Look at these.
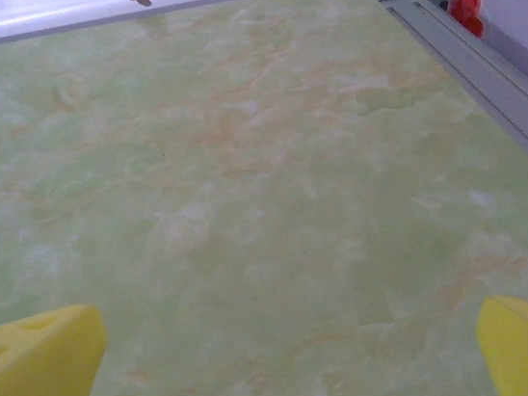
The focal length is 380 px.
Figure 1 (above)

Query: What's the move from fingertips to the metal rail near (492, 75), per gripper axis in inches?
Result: right: 6.6, up: 0.7 and forward: 9.3
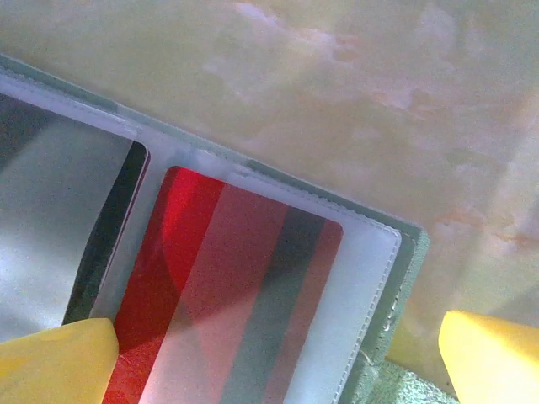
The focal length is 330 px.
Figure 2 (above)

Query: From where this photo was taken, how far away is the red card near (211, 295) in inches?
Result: 3.7
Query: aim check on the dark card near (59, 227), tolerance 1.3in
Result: Nope.
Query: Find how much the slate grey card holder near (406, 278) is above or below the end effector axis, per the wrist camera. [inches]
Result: up: 0.3
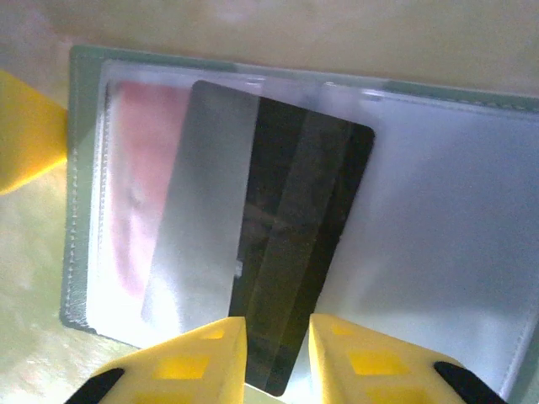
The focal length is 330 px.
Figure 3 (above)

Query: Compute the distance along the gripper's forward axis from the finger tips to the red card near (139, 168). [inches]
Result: 1.5
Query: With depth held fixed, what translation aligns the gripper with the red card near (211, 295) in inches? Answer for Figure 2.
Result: left: 0.8 and up: 0.3
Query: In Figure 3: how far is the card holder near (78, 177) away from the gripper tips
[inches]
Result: 3.6
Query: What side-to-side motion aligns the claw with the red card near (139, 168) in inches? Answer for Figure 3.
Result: left: 1.9
